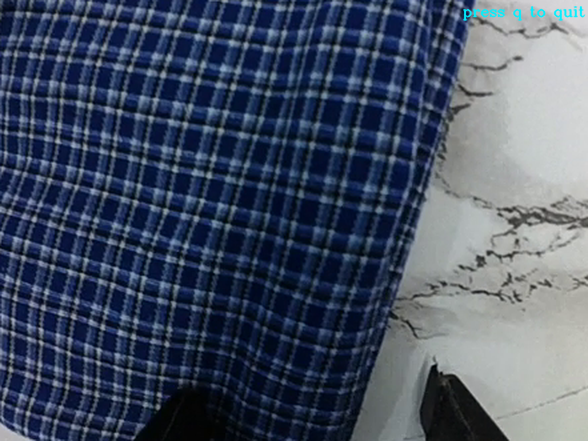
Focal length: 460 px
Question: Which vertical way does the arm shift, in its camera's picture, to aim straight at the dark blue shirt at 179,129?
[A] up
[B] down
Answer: A

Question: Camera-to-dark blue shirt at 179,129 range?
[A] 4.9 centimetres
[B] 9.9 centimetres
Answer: B

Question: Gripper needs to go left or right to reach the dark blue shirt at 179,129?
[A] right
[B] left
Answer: B

